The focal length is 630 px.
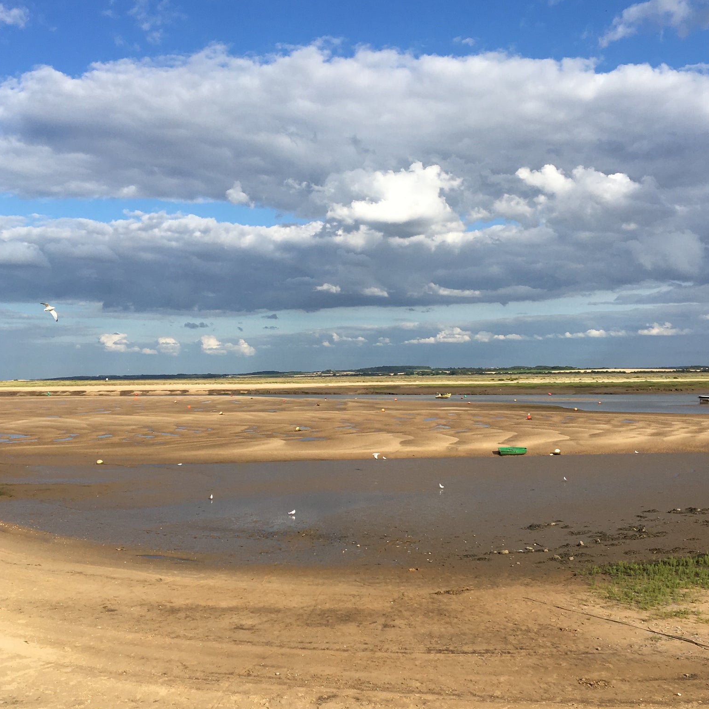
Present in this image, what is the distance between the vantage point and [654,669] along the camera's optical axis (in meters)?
11.0

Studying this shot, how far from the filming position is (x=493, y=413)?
66.7 m

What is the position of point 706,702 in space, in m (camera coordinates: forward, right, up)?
(9.78, 5.63, -5.58)

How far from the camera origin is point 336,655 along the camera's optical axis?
11.8 meters

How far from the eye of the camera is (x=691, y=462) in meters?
35.5

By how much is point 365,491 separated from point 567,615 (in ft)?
51.5

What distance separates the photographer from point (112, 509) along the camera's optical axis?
26.0 m

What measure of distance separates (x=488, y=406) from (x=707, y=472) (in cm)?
4599

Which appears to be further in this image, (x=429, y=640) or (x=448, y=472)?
(x=448, y=472)

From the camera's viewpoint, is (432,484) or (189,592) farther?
(432,484)

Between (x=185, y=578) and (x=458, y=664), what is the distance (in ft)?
28.0

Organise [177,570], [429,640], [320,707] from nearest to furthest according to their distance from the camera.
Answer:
1. [320,707]
2. [429,640]
3. [177,570]

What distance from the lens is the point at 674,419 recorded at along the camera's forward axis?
5835cm

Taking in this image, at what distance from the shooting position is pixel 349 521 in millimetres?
23522

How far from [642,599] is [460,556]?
5.64m

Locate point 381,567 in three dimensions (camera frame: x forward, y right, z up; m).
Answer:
(17.92, 0.79, -6.16)

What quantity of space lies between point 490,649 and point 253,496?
1787 cm

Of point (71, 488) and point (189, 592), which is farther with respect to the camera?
point (71, 488)

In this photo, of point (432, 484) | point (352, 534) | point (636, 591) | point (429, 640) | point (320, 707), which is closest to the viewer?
point (320, 707)

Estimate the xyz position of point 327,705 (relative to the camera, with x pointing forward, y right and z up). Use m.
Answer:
(9.99, -0.43, -5.65)

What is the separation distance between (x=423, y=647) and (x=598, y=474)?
75.2 ft

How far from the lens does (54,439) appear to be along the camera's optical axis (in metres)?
49.2

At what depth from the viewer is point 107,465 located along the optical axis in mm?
36948
